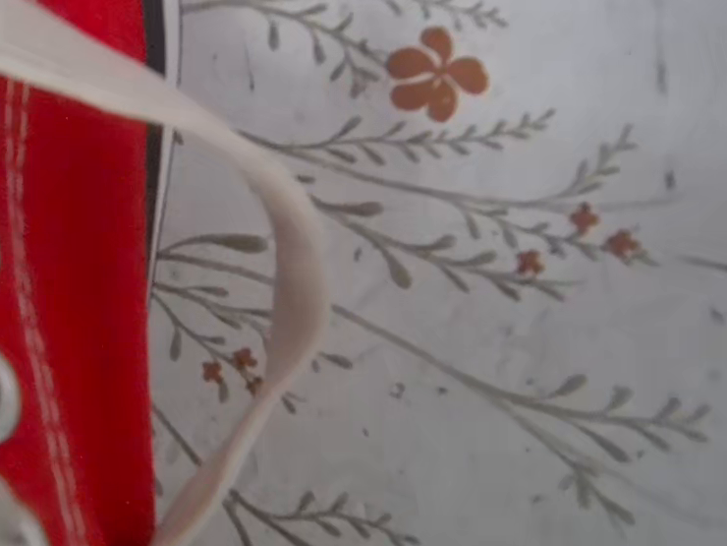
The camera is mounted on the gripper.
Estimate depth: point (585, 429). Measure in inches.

Around 5 in.

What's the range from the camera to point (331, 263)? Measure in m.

Around 0.12 m.

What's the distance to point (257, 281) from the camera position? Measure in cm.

Around 12 cm.

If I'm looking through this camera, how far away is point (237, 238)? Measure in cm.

Around 12 cm.

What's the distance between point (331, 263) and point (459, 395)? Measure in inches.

Around 1 in.

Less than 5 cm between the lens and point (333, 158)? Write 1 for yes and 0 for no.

0

